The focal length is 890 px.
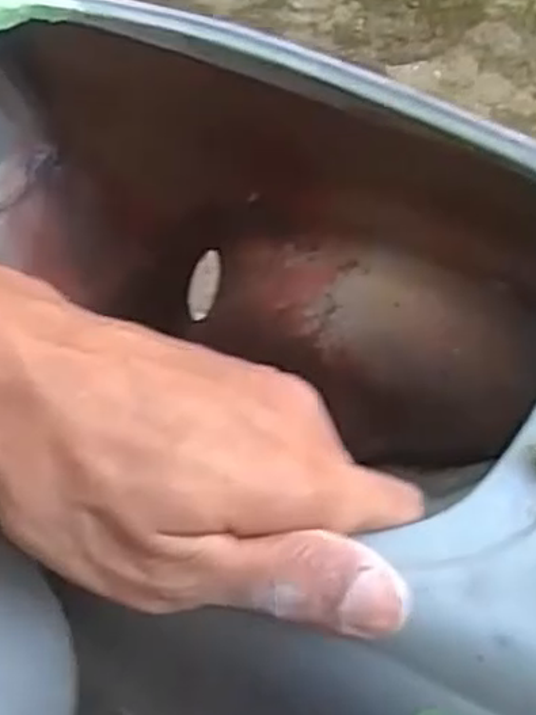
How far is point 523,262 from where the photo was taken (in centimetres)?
44.1

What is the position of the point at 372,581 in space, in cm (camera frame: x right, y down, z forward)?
(2.9, 6.1, 25.5)

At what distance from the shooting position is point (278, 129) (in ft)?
1.65

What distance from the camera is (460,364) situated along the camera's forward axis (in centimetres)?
45.6

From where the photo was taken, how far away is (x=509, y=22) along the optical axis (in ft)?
4.07

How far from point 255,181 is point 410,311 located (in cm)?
13.4

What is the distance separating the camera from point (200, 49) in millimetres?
433

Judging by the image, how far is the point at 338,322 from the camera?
481 millimetres

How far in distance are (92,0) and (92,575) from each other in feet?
1.00

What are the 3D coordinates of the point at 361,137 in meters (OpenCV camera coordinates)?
(0.050, -0.118, 0.461)

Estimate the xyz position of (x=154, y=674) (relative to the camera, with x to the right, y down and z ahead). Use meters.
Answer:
(-0.049, 0.137, 0.415)

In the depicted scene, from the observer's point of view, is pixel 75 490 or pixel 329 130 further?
pixel 329 130

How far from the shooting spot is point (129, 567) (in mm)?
253

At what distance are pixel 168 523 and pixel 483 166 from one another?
0.867 feet

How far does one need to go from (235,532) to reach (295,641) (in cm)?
4.7

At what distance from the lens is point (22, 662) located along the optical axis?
301mm

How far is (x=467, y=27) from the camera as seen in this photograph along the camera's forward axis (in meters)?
1.25

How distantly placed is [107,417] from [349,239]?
0.27m

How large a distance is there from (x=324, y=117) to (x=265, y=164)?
0.06 meters

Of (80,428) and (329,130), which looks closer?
(80,428)
